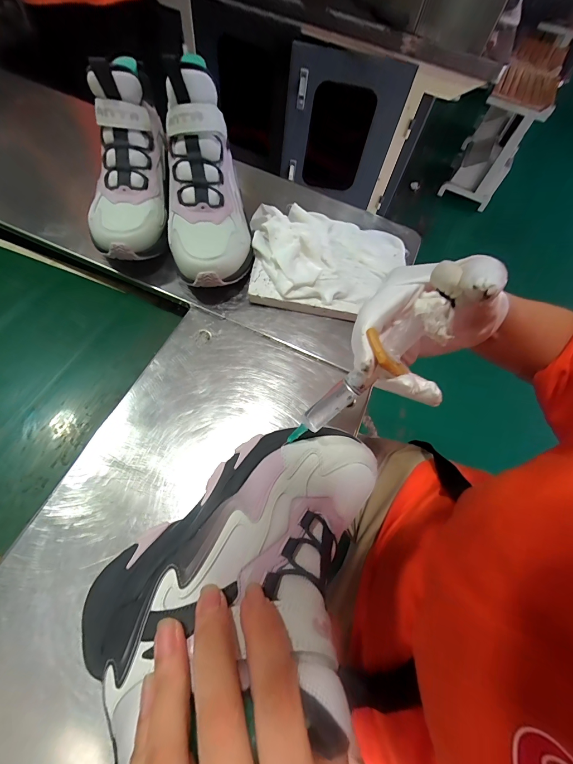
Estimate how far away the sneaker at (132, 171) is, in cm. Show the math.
Edges: (125, 56), (128, 260)
Real span across the view ≈ 23.0 cm
Span in the image = √((128 − 125)² + (260 − 56)²) = 204 px
Focal length ≈ 320 px
Depth = focal length × real span / span in the image = 320 × 23.0 / 204 = 36.1 cm
